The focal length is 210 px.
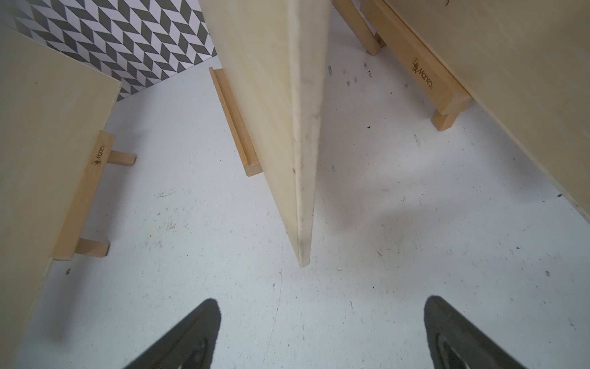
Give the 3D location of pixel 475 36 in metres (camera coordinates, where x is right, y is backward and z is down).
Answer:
(0.134, -0.159, -0.110)

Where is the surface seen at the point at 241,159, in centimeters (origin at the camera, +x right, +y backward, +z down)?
(-7.1, -24.4, -3.3)

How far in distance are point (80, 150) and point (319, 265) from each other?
0.389 m

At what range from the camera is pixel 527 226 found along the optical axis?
0.562 ft

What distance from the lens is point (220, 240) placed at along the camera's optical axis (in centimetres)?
26.3

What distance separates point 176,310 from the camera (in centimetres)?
24.6

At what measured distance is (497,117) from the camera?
15.9 centimetres

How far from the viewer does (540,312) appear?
0.496ft

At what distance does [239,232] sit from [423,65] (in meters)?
0.259

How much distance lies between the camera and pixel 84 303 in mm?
292

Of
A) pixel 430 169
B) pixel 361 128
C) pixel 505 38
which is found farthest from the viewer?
pixel 361 128

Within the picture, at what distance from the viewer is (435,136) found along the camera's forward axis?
22.3cm

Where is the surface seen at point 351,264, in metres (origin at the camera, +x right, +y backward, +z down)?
(0.048, -0.203, 0.069)

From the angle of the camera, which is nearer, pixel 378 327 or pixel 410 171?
pixel 378 327

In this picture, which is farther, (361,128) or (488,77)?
(361,128)

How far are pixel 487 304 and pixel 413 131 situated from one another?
0.163 m

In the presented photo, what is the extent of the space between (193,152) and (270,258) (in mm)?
217

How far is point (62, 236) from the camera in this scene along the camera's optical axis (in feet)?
0.922

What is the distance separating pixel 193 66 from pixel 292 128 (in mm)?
495

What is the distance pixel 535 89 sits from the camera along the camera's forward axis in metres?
0.134

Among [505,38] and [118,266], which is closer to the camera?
[505,38]

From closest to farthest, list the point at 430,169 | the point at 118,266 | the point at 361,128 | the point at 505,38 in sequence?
the point at 505,38 < the point at 430,169 < the point at 361,128 < the point at 118,266

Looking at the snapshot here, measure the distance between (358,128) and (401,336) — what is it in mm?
203
